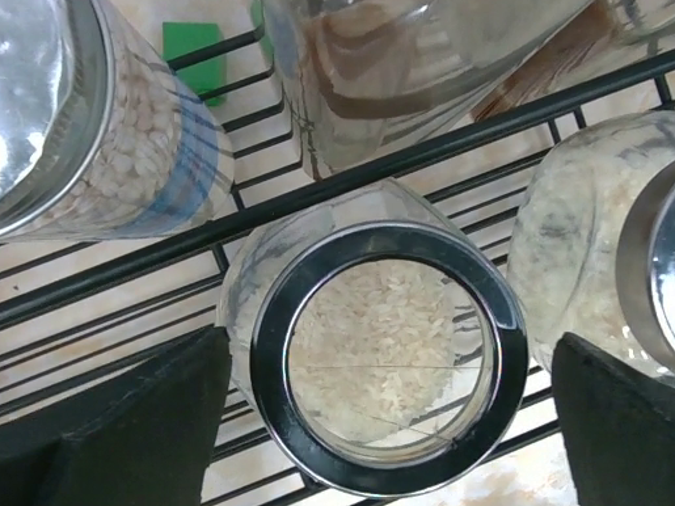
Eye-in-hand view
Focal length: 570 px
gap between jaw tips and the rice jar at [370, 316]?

About 1.4 centimeters straight-line.

